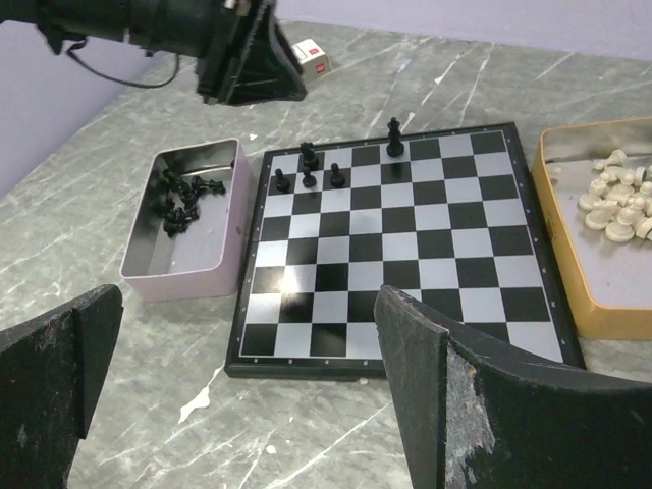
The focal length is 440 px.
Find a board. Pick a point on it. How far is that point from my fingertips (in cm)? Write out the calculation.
Where the fingertips would meet: at (246, 298), depth ≈ 14.9 cm
Board: at (428, 228), depth ≈ 42.2 cm
Ahead = object depth - fingertip depth = 42.2 - 14.9 = 27.3 cm
Right of the fingertips ≈ 16.3 cm
Down from the fingertips ≈ -3.2 cm
Distance = √(ahead² + right² + down²) = √(27.3² + 16.3² + (-3.2)²) = 32.0 cm
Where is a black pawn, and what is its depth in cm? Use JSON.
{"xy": [337, 180], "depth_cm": 48.6}
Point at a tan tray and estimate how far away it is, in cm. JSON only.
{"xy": [626, 279], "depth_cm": 35.9}
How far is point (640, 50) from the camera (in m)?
0.490
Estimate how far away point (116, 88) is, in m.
0.796
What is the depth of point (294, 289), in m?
0.424
